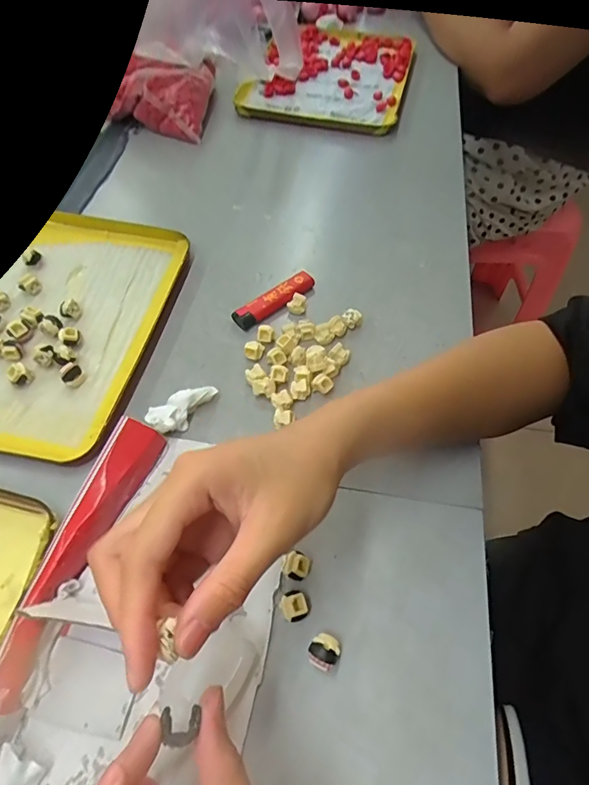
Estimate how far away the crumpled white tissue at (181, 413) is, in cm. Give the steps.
Opposite edges: (151, 428), (217, 389)
True size: about 5.6 cm
Apparent size = sqrt((217 - 151)^2 + (428 - 389)^2) = 77 px
Focal length: about 450 px
Distance from the camera = focal length * true size / apparent size = 450 * 5.6 / 77 = 32.7 cm
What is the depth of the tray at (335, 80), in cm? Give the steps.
Opposite edges: (237, 87), (401, 109)
True size: about 21.6 cm
Apparent size = sqrt((401 - 237)^2 + (109 - 87)^2) = 165 px
Distance from the camera = focal length * true size / apparent size = 450 * 21.6 / 165 = 58.9 cm
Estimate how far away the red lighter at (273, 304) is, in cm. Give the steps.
Opposite edges: (235, 324), (312, 277)
True size: about 7.7 cm
Apparent size = sqrt((312 - 235)^2 + (324 - 277)^2) = 90 px
Distance from the camera = focal length * true size / apparent size = 450 * 7.7 / 90 = 38.5 cm
